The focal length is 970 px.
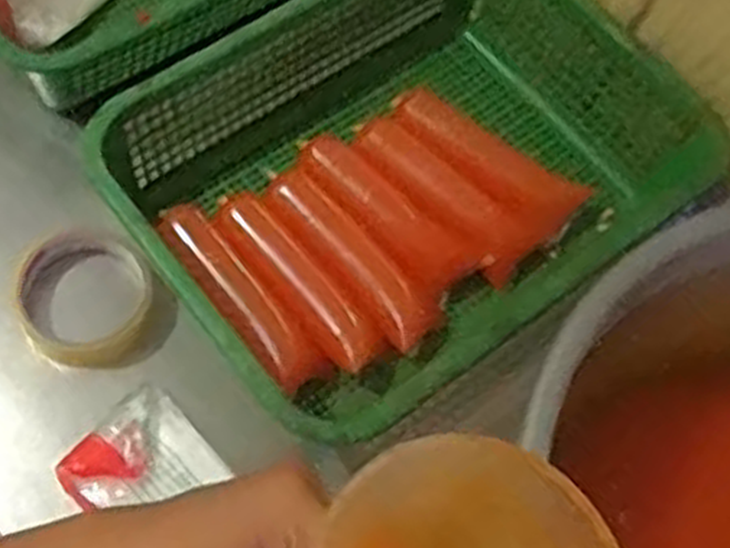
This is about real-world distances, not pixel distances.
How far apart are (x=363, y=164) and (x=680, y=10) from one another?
215 millimetres

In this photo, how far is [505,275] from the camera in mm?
645

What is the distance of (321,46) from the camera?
2.222ft

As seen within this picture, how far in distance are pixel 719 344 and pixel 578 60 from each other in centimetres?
21.9

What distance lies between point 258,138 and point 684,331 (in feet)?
1.013

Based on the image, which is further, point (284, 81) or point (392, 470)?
point (284, 81)

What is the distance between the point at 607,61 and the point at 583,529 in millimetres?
458

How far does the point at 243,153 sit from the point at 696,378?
33.1cm

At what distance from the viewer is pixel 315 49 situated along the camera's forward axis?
2.213ft

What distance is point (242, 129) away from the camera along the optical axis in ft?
2.208

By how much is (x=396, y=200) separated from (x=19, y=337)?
256 millimetres

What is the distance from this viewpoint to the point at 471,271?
0.635m

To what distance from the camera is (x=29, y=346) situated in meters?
0.582

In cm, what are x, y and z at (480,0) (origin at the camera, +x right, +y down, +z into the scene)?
(8.0, -19.3, 70.1)

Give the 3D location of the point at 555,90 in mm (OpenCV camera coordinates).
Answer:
(134, -131, 712)

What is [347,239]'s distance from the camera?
61.8 centimetres

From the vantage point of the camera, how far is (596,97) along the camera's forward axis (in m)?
0.698

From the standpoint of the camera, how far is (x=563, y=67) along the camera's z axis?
0.702 metres

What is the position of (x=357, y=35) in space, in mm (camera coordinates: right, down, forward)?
(-6, -169, 691)
